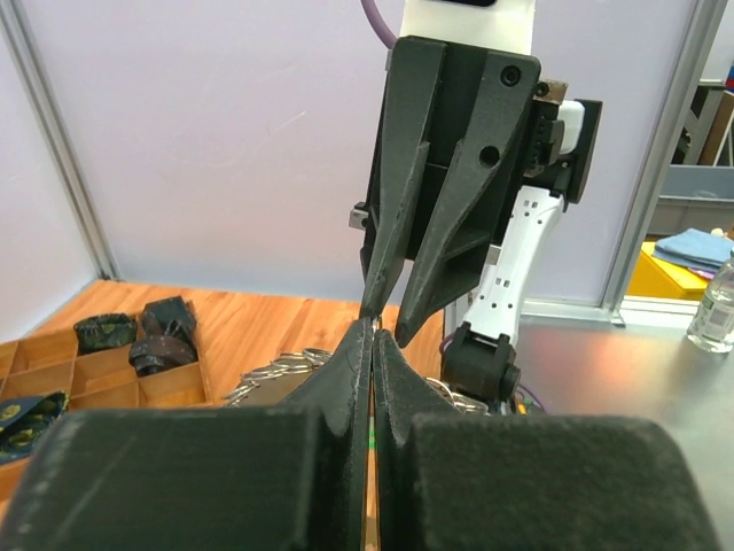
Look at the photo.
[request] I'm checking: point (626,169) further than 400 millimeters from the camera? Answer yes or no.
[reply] Yes.
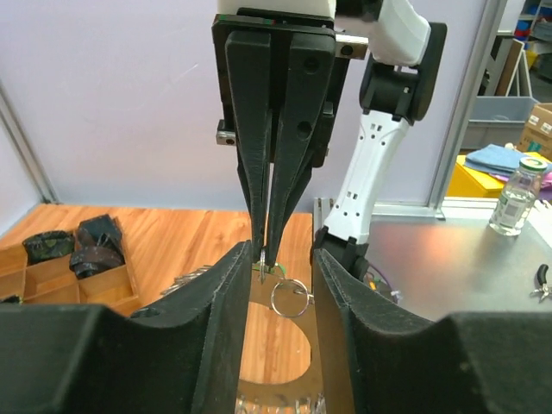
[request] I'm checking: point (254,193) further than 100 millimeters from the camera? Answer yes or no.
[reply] Yes.
